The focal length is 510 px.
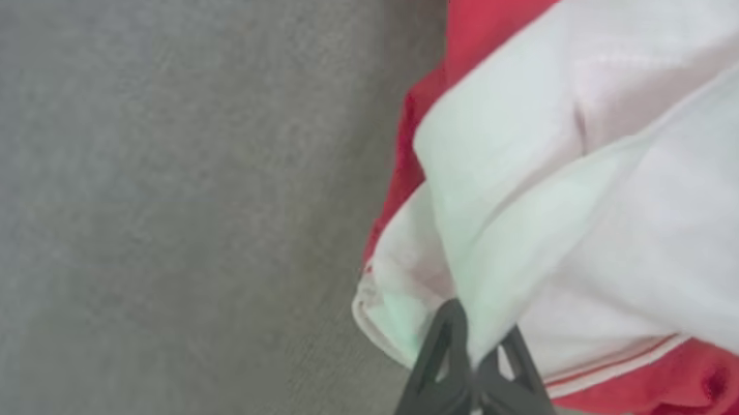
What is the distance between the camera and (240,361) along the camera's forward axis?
0.220 metres

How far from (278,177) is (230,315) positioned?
0.060 meters

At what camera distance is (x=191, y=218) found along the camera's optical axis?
0.741 feet

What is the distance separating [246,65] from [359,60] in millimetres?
47

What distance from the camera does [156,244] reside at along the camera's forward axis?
23.1 centimetres

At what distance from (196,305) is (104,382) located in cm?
5.6

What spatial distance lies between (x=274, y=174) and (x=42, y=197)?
0.108m

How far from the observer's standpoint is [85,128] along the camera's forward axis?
0.799ft

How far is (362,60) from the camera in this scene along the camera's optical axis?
207 mm

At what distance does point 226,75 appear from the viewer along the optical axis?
0.223 metres

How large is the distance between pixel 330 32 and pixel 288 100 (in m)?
0.032

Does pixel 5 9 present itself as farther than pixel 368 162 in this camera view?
Yes

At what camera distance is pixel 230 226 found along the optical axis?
0.725 feet

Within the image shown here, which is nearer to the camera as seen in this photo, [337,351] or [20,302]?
[337,351]

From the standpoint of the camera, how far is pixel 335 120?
0.687 ft

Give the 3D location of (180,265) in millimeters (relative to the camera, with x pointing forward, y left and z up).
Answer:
(227, 76, -24)

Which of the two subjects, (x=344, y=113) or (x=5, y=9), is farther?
(x=5, y=9)

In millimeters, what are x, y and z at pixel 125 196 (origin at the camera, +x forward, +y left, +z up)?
(236, 100, 4)

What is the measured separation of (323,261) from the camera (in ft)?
0.689

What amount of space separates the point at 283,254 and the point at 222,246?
2.6 cm

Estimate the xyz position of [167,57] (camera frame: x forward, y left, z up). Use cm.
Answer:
(23.2, 8.2, 6.2)
